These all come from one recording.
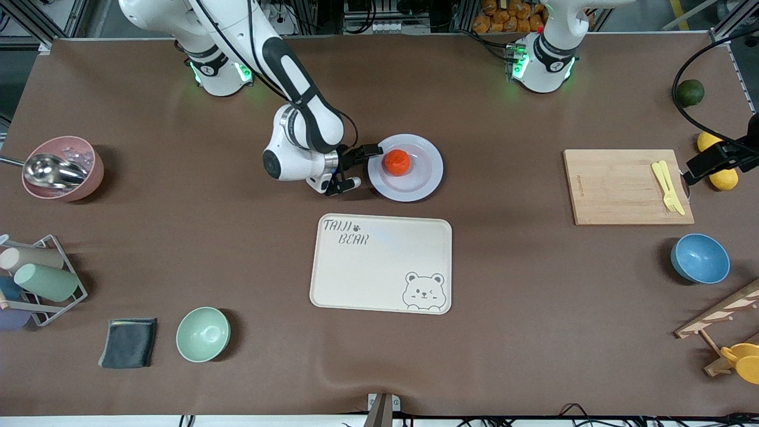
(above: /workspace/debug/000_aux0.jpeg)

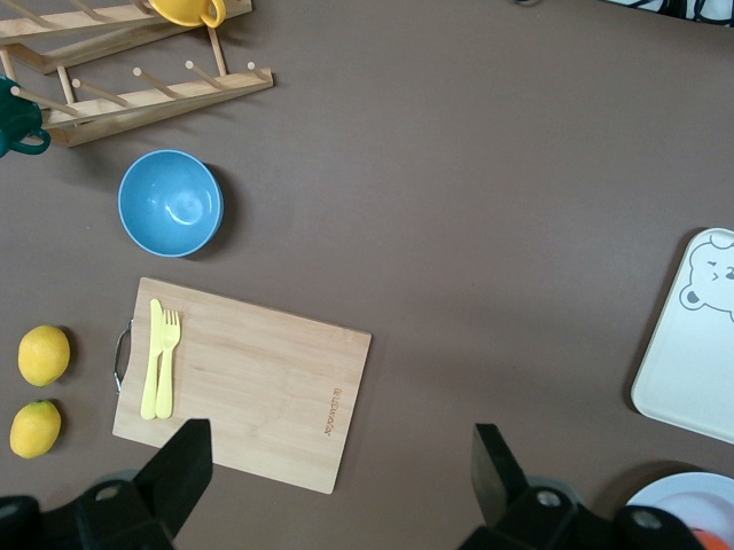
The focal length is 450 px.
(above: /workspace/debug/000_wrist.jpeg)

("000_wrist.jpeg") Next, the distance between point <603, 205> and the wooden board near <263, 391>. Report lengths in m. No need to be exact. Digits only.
0.52

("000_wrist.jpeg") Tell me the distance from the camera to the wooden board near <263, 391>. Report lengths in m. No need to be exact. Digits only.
0.62

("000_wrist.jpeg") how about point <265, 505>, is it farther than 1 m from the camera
no

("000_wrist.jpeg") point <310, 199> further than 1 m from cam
no

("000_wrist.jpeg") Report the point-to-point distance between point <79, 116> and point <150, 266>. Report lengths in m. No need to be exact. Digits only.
0.21

